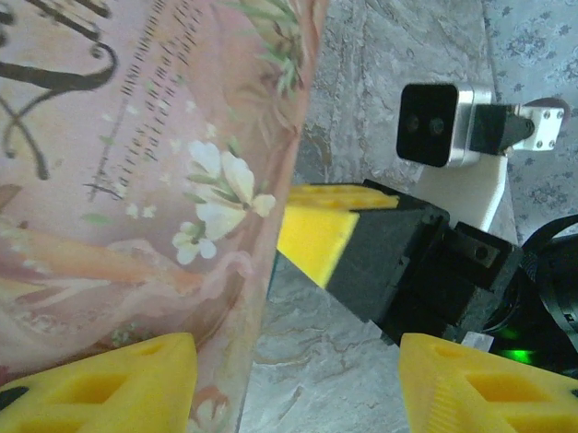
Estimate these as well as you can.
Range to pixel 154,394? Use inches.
2.7 inches.
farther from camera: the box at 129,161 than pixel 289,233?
No.
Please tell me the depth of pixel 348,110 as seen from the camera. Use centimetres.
28.9 centimetres.
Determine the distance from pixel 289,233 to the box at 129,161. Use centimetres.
7.9 centimetres.
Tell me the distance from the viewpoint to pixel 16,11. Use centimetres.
7.0 centimetres.
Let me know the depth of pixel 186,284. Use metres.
0.098 metres.
